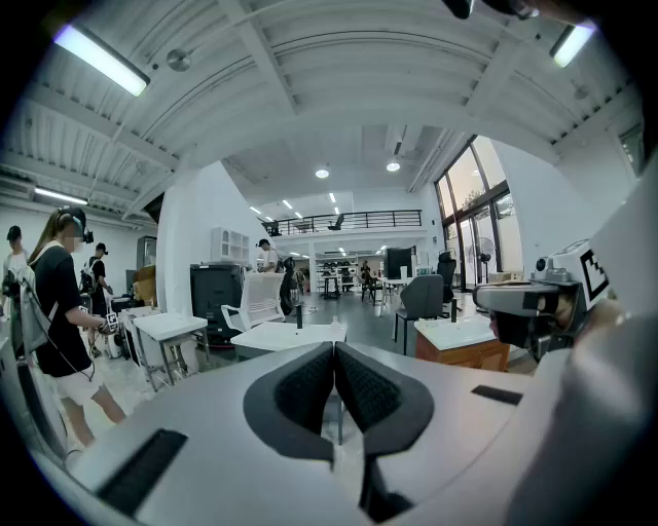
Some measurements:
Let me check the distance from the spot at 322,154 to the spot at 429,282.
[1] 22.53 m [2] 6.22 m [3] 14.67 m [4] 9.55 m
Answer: 2
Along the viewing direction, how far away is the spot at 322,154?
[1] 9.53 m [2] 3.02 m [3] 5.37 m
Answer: 3
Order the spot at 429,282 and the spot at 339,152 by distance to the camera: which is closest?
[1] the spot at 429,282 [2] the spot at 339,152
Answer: 1
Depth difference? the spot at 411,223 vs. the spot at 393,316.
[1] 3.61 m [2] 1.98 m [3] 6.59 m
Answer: 1
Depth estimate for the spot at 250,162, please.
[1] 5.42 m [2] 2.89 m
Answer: 1
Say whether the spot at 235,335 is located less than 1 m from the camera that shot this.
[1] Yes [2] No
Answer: 2
